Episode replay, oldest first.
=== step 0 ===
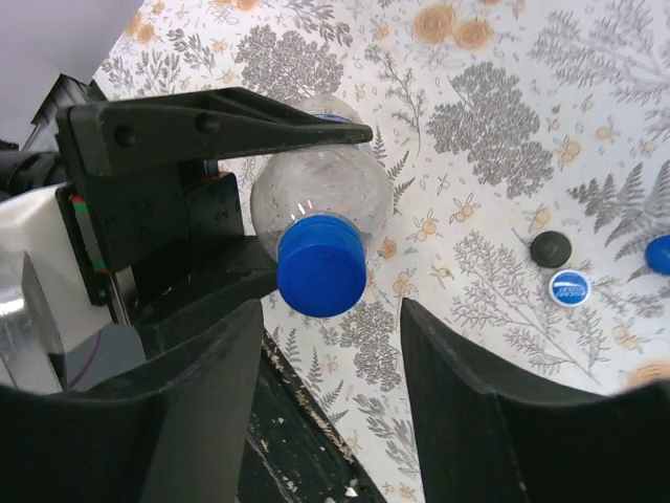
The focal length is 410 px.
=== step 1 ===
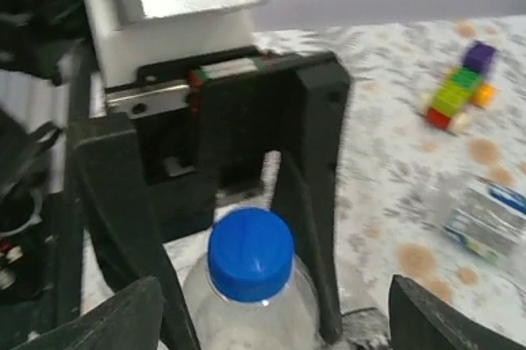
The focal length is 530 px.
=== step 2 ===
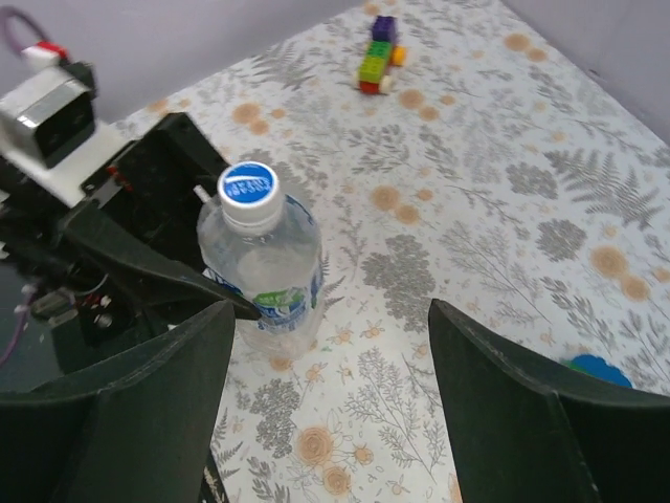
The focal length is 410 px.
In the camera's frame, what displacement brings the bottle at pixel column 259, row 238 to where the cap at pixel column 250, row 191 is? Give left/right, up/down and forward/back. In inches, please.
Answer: 0.1 inches to the left, then 0.9 inches up, then 0.6 inches back
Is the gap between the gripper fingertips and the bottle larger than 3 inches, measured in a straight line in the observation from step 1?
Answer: No
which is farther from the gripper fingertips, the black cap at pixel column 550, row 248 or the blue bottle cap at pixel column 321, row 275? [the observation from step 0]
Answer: The black cap
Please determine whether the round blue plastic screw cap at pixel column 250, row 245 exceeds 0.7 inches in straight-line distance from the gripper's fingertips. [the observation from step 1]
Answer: Yes
